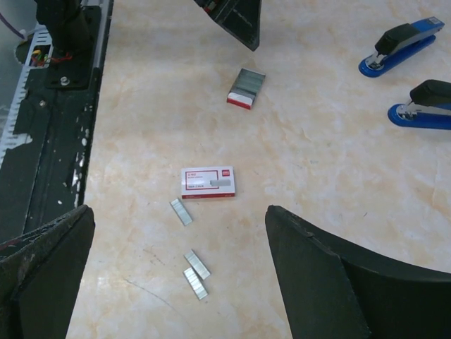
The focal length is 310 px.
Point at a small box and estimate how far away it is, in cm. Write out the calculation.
Position in the image: (208, 181)
Opposite edges: (182, 183), (234, 181)
Span in pixels = sqrt((234 - 182)**2 + (183 - 181)**2) = 52 px
True span ~ 6.7 cm
Depth = focal length * true span / span in pixels = 310 * 6.7 / 52 = 39.9 cm
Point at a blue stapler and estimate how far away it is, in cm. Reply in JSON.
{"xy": [403, 40], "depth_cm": 43.1}
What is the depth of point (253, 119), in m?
0.45
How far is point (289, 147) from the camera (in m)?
0.43
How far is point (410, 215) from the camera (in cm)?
37.7
